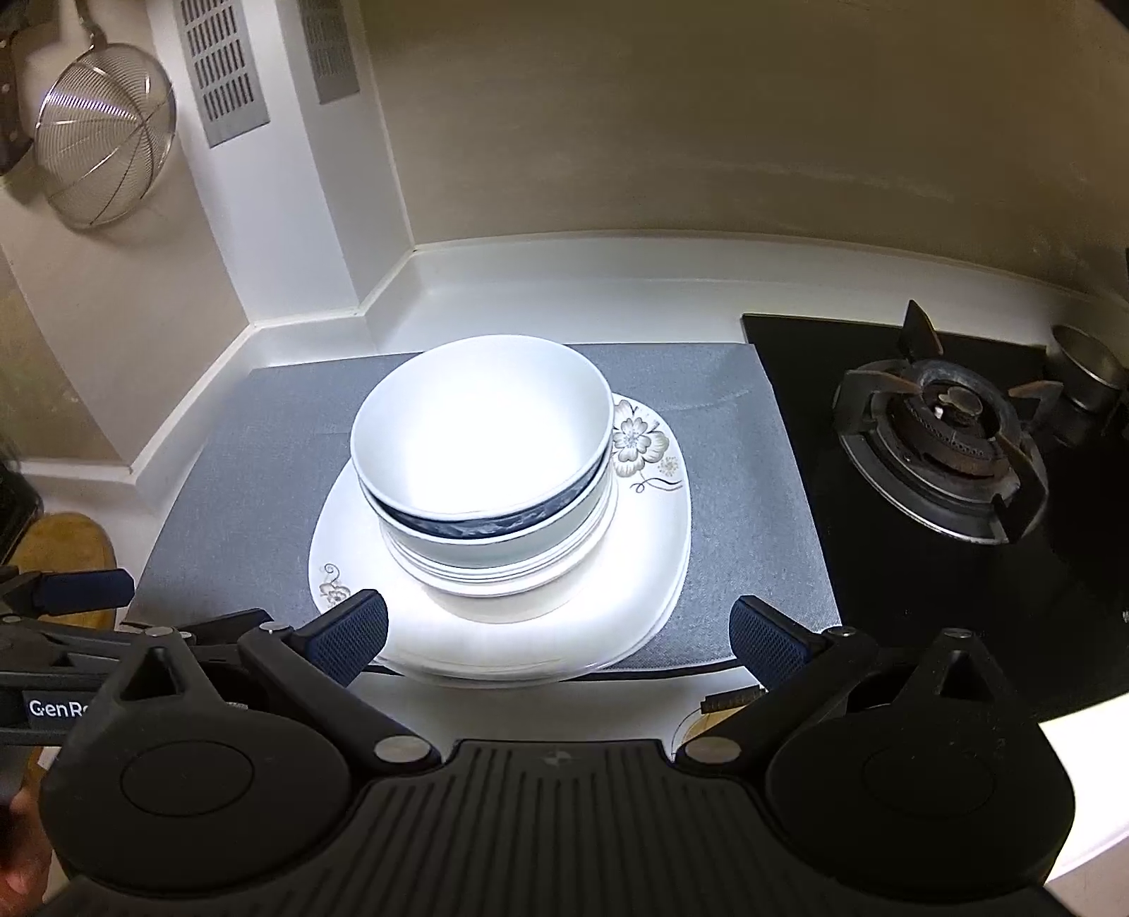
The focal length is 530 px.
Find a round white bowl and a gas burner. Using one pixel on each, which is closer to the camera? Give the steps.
Round white bowl: at (480, 428), depth ~ 25.4 cm
Gas burner: at (938, 441), depth ~ 29.6 cm
Comparison: 25.4 < 29.6
Closer to the camera: round white bowl
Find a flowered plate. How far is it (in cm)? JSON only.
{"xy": [636, 571], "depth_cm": 26.4}
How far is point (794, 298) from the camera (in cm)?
51.0
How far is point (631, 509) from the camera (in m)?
0.285
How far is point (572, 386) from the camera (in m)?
0.242
